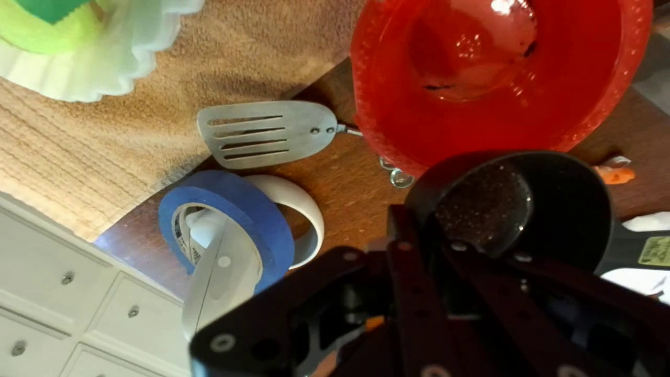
can see the black pot:
yes
slotted spatula pixel:
(267, 134)
distance pixel (404, 211) to pixel (408, 303):
2.8 inches
